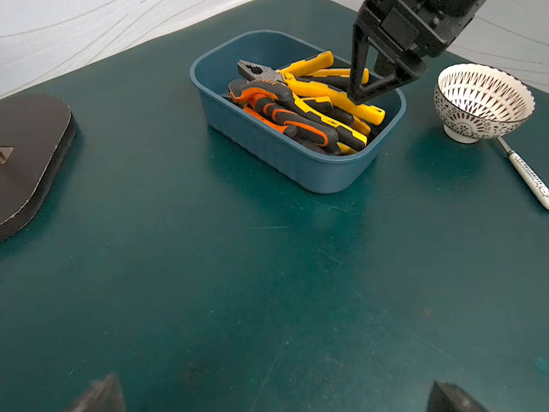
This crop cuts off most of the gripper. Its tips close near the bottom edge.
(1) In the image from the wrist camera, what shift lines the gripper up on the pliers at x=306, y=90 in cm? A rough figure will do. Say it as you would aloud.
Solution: four centimetres right, then four centimetres up
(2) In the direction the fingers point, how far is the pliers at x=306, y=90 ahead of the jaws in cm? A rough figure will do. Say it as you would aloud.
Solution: thirty-two centimetres
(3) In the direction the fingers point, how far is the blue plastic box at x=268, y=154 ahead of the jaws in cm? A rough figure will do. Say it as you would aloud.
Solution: twenty-nine centimetres
